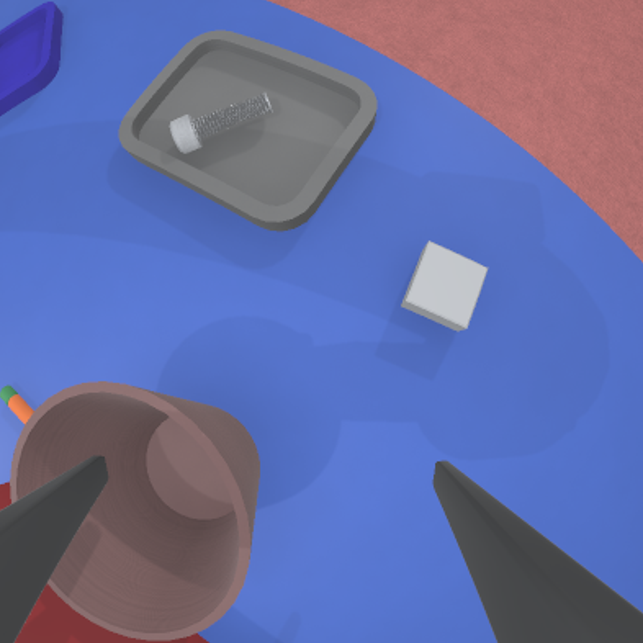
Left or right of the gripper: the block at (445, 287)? right
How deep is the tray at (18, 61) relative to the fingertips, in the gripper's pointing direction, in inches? 5.8 in
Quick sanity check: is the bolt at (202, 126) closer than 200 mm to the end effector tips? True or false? true
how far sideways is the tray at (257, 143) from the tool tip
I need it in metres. 0.011 m to the left
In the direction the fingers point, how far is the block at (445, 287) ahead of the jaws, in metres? 0.059 m
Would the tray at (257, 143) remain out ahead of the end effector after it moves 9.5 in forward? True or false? false
